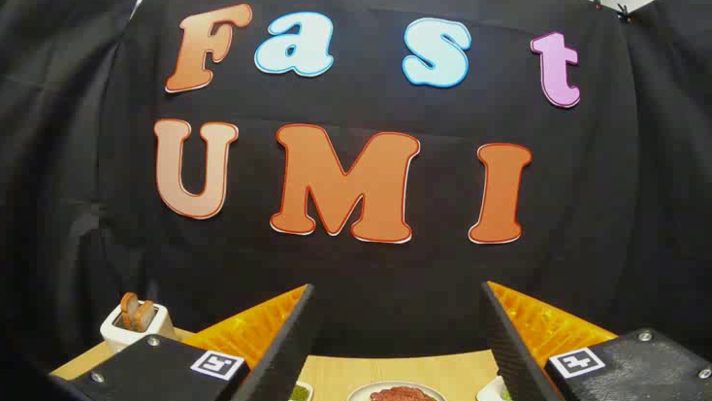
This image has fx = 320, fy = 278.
Tell me if the point at (424, 265) is nearer to the camera than 40 centimetres. Reply YES or NO.
NO
How much distance separates the camera from the point at (240, 38) (cm)? Answer in a sentence.
It's 79.5 centimetres away.
Depth estimate for the point at (511, 342), please. Use cm. Answer in a sentence.
The depth is 9.4 centimetres.
Work out how far the point at (240, 38) is from the point at (511, 342). Use cm. Answer in a sentence.
I get 101.3 centimetres.
What's the camera's distance to the point at (508, 83) (cm)? Tell me briefly.
Roughly 76.4 centimetres.
In this image, is the point at (422, 98) over 200 centimetres away from the camera? Reply YES or NO.
NO
Need depth of the point at (354, 244) from the camera. Use cm. Tell me briefly.
About 83.1 centimetres from the camera.
What's the z-distance of the point at (188, 179) from the camera (cm)? Answer in a sentence.
That's 84.5 centimetres.
